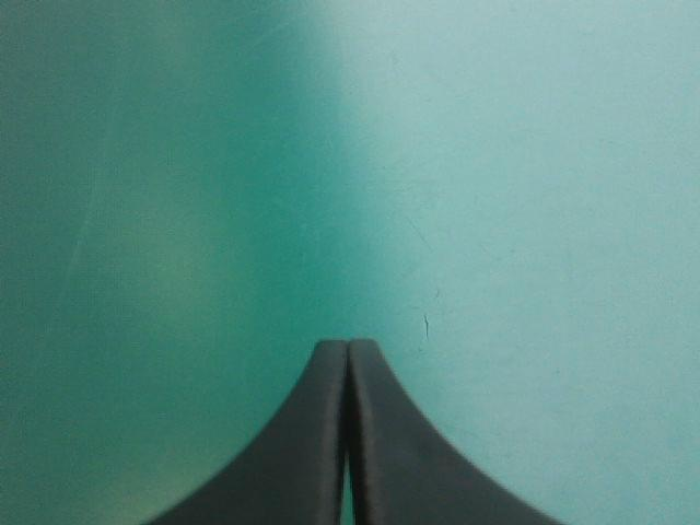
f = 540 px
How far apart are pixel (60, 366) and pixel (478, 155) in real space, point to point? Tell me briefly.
Looks like 22.1 centimetres.

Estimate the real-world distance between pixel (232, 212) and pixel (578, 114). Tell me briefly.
About 18.2 centimetres apart.

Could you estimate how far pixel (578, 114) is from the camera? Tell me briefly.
27.5 centimetres, roughly.

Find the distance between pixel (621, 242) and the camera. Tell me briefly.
It's about 24.0 centimetres away.

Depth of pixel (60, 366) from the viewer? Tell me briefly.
Approximately 24.7 centimetres.

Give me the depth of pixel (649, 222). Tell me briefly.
The depth is 24.3 centimetres.

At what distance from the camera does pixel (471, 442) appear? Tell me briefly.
21.0 centimetres from the camera.

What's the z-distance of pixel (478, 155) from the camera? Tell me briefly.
It's roughly 27.1 centimetres from the lens.

